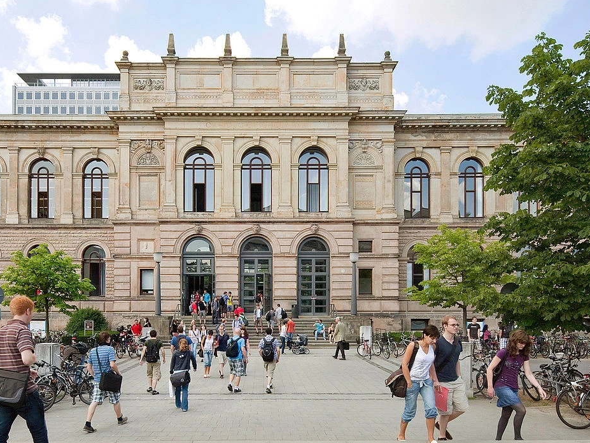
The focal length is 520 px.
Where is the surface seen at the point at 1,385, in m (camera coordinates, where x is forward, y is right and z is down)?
(6.20, -3.59, 2.01)

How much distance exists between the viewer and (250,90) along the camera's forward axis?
34.3m

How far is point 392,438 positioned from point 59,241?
1237 inches

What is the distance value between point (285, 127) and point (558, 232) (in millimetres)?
23022

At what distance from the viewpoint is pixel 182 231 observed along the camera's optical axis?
33.1m

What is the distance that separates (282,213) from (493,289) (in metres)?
21.2

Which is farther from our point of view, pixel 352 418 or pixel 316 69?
pixel 316 69

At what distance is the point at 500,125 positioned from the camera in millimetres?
36427

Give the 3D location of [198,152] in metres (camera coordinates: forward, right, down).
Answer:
(34.47, -6.44, -4.60)

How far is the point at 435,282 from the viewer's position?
89.2ft

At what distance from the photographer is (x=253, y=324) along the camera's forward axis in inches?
1229

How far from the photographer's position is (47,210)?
117 feet

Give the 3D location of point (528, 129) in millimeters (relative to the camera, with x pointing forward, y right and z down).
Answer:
(13261, 5757, -2281)

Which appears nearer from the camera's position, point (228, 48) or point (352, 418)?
point (352, 418)

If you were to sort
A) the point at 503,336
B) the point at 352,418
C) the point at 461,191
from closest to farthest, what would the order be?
the point at 352,418 → the point at 503,336 → the point at 461,191

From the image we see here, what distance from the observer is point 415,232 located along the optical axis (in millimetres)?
36313

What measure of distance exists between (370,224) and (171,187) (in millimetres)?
13150

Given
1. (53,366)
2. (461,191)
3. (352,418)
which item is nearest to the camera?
(352,418)

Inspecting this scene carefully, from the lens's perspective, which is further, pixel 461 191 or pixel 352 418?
pixel 461 191

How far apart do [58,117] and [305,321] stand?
2205 centimetres

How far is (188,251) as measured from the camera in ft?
110

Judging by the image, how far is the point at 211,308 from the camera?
1270 inches

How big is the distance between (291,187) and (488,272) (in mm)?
21063
